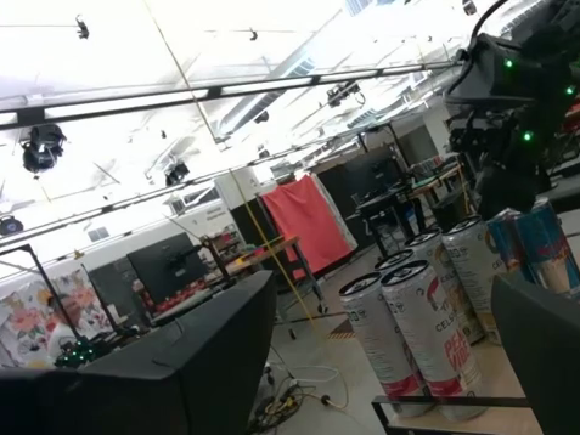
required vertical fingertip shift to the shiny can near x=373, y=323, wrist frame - 188mm down.
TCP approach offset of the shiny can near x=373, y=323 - 254mm.
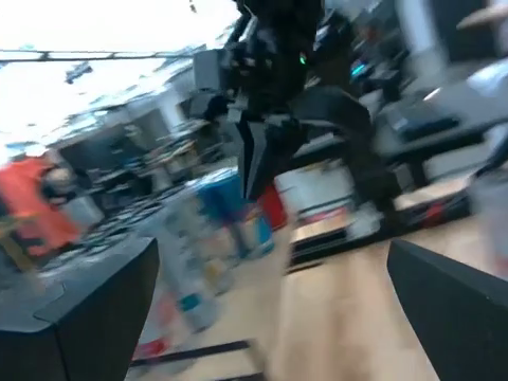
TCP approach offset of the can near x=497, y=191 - 293mm.
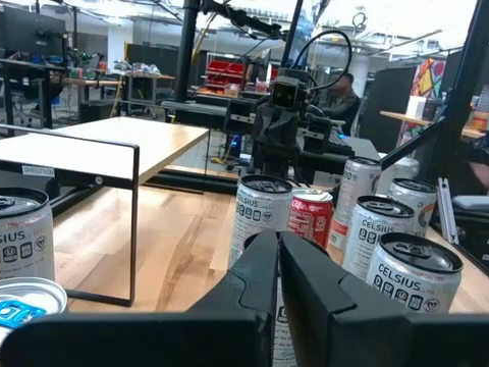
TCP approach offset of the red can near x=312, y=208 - 278mm.
